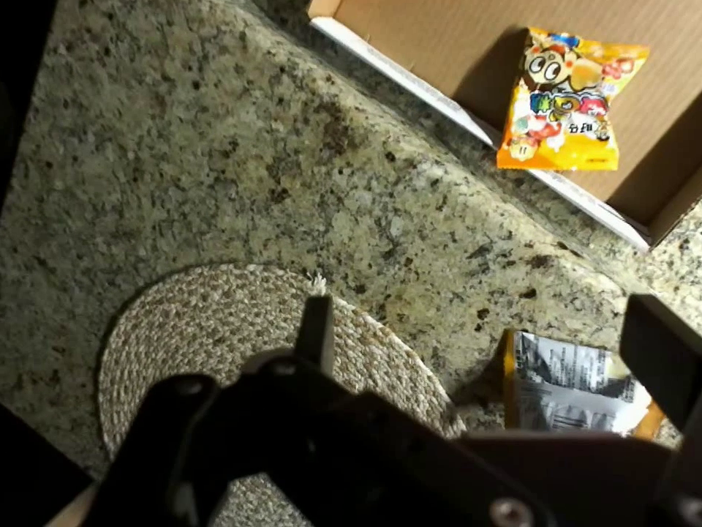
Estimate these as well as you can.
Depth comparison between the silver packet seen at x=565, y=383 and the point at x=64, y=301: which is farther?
the point at x=64, y=301
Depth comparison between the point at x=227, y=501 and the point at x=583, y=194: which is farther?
the point at x=227, y=501
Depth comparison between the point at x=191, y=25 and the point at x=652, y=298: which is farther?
the point at x=191, y=25
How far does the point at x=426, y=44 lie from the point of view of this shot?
43.2 cm
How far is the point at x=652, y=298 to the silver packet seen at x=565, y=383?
21.5 cm
